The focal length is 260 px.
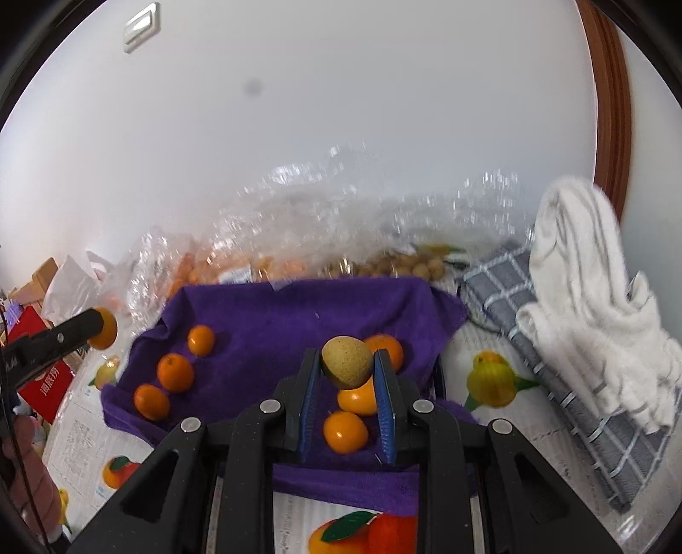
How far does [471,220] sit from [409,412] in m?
0.231

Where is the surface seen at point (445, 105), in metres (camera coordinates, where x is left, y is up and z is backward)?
(-0.136, 0.254, -0.278)

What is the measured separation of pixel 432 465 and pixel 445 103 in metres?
0.391

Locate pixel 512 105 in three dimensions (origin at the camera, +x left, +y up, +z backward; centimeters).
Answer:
(-24.6, 27.4, -25.8)

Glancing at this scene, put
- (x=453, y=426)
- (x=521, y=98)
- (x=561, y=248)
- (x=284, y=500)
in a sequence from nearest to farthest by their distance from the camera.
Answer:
(x=453, y=426), (x=284, y=500), (x=561, y=248), (x=521, y=98)

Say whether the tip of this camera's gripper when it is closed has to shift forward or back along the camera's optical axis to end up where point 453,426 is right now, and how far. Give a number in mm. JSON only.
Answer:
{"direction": "back", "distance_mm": 62}

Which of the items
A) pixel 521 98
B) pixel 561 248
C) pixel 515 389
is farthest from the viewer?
pixel 521 98

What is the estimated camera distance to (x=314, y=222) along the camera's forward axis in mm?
333

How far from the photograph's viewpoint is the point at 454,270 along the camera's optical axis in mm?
325

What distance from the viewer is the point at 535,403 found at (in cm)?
17.4

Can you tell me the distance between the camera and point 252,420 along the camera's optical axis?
0.229 ft

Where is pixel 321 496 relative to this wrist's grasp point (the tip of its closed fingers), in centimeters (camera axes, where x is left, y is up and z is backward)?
(1.9, -10.7, -1.1)

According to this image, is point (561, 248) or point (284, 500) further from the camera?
point (561, 248)

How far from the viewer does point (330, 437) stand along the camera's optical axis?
0.546ft

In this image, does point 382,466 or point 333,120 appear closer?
point 382,466

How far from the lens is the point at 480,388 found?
0.662 feet

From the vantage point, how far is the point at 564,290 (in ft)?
0.654

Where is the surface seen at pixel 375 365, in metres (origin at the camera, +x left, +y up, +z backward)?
(-0.013, -0.033, -0.113)

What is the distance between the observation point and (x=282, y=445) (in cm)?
6.6

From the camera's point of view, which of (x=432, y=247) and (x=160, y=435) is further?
(x=432, y=247)

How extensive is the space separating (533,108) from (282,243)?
44.1 centimetres

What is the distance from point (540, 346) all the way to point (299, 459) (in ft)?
0.700

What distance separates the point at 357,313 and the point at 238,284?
0.154 meters

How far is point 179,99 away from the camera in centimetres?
26.6

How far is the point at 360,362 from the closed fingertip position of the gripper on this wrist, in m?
0.019

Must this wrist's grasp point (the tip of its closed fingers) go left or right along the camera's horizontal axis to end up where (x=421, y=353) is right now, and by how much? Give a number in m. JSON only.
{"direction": "right", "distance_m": 0.062}

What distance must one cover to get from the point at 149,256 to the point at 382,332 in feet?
1.200
